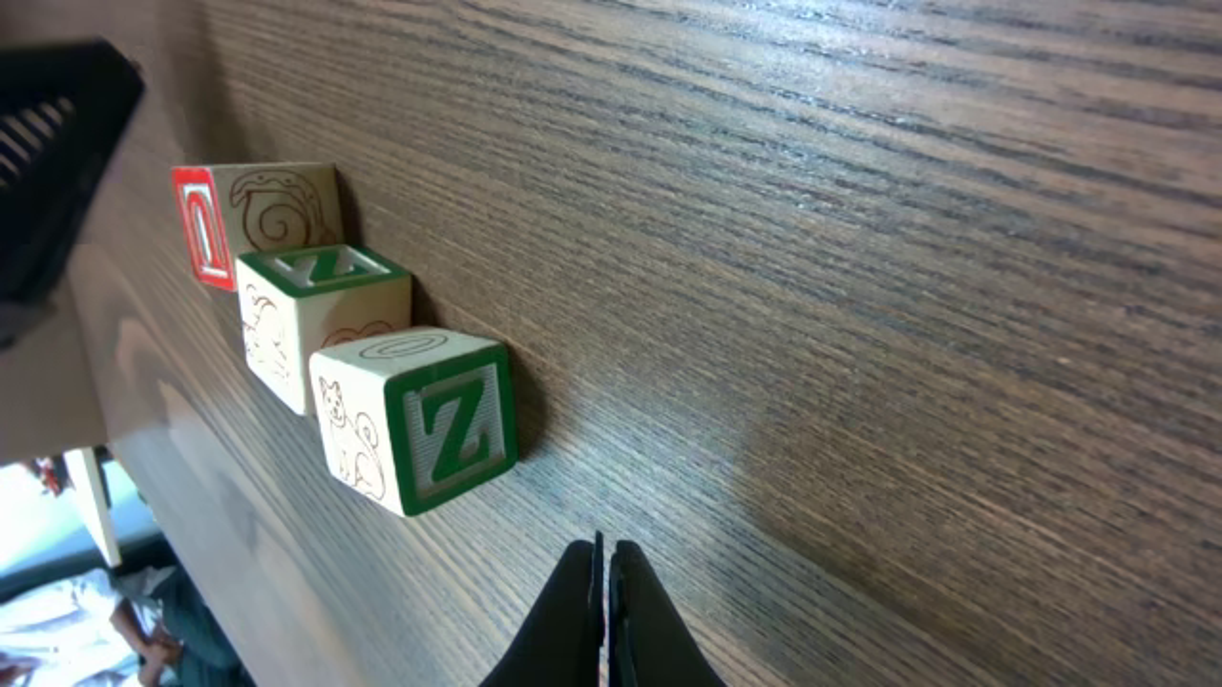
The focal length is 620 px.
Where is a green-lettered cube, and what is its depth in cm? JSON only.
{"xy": [413, 394], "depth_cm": 11.8}
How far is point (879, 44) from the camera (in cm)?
7.3
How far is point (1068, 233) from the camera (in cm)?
6.5
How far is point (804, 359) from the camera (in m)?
0.089
